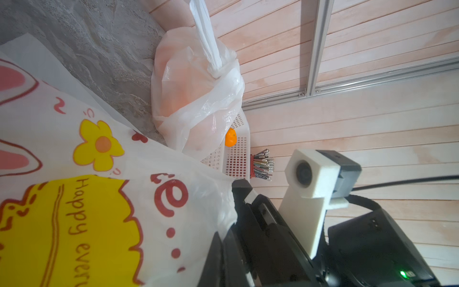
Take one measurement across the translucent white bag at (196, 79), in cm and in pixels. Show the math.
Physical span ≈ 19.7 cm
Edges: (153, 72), (244, 87)
Span in the image = √((244 - 153)² + (87 - 72)²) = 92 px
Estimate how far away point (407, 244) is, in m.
0.107
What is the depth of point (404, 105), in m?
0.617
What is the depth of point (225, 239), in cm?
8.4
